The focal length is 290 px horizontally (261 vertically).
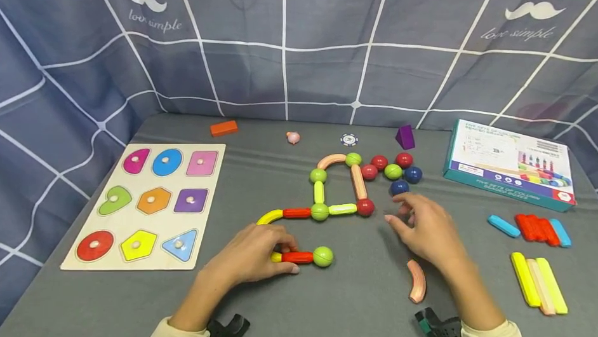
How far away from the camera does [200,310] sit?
15.49 inches

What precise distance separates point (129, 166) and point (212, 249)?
290 mm

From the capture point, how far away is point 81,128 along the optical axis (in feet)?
1.925

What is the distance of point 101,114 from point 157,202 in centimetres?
24.7

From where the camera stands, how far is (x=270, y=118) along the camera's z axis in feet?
2.353

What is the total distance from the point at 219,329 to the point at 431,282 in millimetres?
326

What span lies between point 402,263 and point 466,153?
291 millimetres

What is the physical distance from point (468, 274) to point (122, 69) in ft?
2.445

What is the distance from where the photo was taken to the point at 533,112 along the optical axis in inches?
23.36

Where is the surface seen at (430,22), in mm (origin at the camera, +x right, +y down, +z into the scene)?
(217, -268, 457)

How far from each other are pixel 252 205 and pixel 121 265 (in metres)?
0.238

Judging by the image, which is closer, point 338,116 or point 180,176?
point 180,176

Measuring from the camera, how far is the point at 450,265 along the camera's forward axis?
1.300 ft

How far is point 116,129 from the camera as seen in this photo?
671 millimetres

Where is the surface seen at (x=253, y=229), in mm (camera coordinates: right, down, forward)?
(-71, 105, 469)

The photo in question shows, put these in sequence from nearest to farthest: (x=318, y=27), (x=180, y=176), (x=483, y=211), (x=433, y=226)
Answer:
(x=433, y=226), (x=318, y=27), (x=483, y=211), (x=180, y=176)

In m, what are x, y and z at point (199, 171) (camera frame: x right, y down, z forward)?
(-0.208, 0.006, 0.629)

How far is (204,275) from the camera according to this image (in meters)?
0.410

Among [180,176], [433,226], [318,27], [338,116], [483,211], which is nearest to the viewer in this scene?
[433,226]

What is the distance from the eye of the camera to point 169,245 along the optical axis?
532mm

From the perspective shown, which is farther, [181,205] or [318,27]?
[181,205]

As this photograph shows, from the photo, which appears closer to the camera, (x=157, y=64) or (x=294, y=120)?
(x=157, y=64)

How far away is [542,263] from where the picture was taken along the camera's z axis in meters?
0.479
